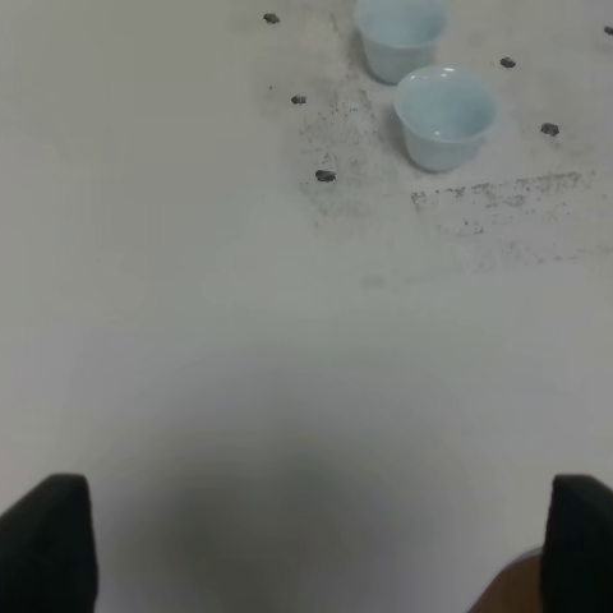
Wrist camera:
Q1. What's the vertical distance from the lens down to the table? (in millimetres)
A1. The camera is at 304 mm.

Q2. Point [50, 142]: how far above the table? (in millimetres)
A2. It's 0 mm up.

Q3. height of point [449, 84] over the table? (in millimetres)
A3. It's 26 mm up.

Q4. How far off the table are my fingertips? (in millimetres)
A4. The drop is 185 mm.

